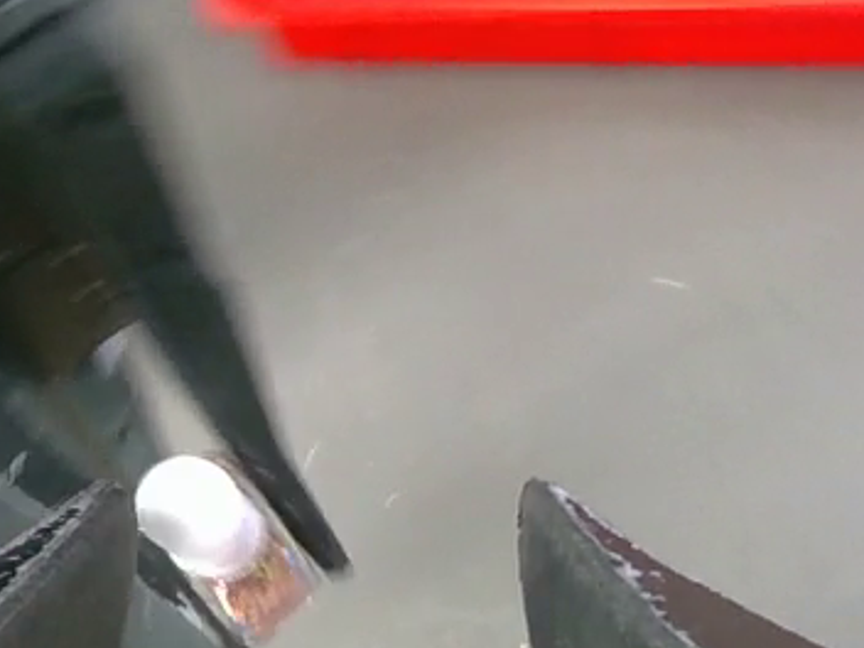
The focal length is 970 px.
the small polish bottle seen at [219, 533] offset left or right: Left: 0.019 m.
